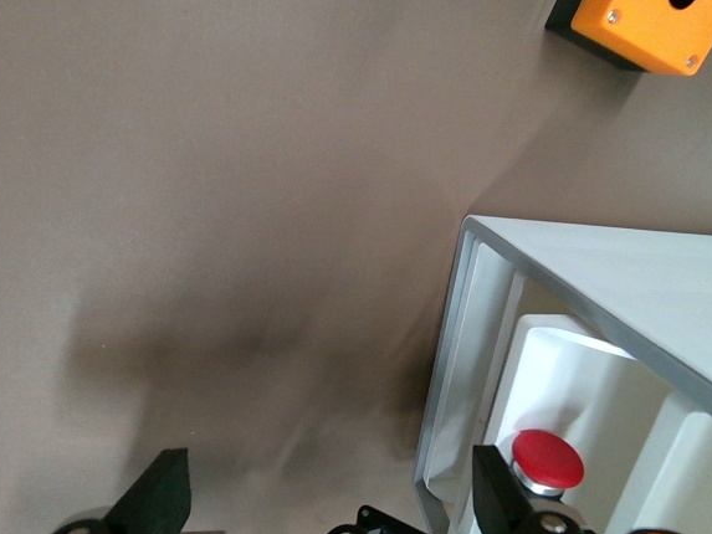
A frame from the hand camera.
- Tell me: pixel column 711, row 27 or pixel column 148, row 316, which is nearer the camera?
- Pixel column 711, row 27.
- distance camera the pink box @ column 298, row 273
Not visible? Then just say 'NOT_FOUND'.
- NOT_FOUND
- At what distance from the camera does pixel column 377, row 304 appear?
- The camera is 394 mm from pixel column 377, row 304.
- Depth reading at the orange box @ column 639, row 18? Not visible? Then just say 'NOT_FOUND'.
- Roughly 274 mm from the viewpoint.
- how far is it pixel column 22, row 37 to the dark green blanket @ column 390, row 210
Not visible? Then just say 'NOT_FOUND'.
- NOT_FOUND
